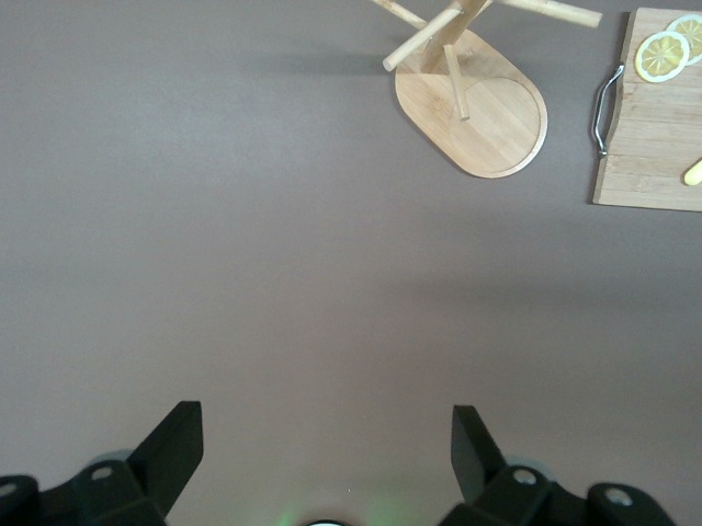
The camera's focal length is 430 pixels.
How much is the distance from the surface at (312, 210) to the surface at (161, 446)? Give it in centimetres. Roughly 49.2 cm.
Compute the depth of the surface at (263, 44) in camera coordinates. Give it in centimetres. 54.7 cm.
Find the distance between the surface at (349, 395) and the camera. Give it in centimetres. It's roughly 65.7 cm from the lens.
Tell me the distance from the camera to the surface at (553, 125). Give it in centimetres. 56.2 cm.
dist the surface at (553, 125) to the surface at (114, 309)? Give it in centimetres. About 67.6 cm apart.
